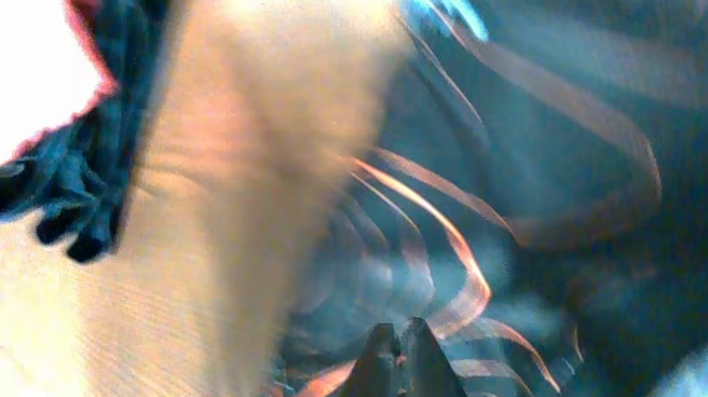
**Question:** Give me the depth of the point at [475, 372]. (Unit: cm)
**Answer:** approx. 17.0 centimetres

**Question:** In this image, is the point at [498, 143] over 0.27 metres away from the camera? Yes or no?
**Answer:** no

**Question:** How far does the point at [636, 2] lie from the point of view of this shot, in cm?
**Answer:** approx. 14.3 centimetres

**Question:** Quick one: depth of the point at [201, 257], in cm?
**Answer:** approx. 32.7 centimetres

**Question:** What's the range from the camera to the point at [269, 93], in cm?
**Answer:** approx. 29.3 centimetres

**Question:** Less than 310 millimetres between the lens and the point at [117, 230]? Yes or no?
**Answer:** no

